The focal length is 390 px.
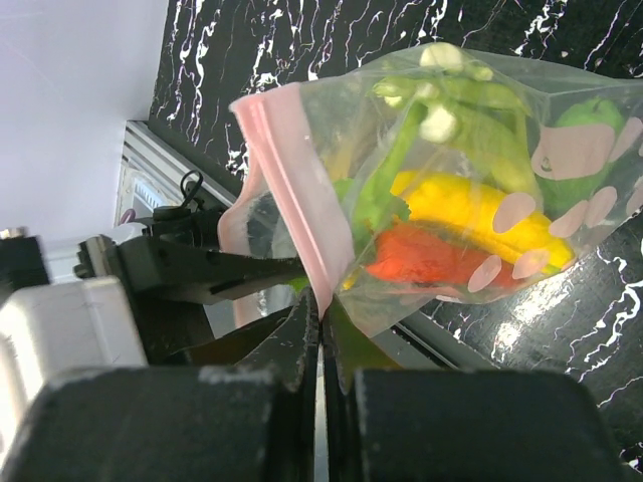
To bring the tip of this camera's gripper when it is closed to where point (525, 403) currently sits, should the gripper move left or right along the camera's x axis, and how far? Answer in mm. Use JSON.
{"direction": "right", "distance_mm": 18}

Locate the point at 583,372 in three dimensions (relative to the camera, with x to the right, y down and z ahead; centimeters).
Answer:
(24.8, 12.2, 37.4)

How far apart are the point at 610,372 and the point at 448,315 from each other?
155 mm

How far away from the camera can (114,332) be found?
0.357ft

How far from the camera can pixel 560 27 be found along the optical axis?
1.085 feet

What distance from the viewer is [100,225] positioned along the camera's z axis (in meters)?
0.825

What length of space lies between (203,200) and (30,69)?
0.313 meters

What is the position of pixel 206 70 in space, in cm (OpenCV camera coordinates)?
(-18.0, -26.4, 59.0)

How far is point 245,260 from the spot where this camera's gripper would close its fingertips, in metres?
0.062

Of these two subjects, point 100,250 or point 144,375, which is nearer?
point 144,375

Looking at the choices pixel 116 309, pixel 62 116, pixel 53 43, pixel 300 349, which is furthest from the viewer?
pixel 62 116

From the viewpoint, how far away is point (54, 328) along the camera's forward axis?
0.095 meters

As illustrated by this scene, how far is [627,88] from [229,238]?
319mm

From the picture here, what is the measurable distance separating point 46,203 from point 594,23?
839mm

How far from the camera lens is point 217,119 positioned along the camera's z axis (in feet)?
1.963

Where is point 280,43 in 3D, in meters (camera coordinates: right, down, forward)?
(-0.057, -0.259, 0.502)

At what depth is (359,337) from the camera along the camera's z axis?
97mm

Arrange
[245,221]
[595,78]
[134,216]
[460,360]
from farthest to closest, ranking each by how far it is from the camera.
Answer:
1. [134,216]
2. [460,360]
3. [595,78]
4. [245,221]

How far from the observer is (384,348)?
19.51 inches

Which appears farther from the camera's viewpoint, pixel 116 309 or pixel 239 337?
pixel 239 337

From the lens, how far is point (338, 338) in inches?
3.76

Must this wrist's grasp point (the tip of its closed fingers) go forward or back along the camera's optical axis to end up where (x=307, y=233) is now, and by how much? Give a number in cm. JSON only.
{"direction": "back", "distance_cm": 1.9}

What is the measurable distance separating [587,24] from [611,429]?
0.364 metres

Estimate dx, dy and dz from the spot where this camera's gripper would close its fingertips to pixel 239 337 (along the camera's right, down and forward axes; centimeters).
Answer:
(-3.6, 2.1, 2.3)

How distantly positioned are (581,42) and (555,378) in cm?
39.3

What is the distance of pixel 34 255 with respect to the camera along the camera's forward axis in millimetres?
105

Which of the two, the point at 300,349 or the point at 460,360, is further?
the point at 460,360
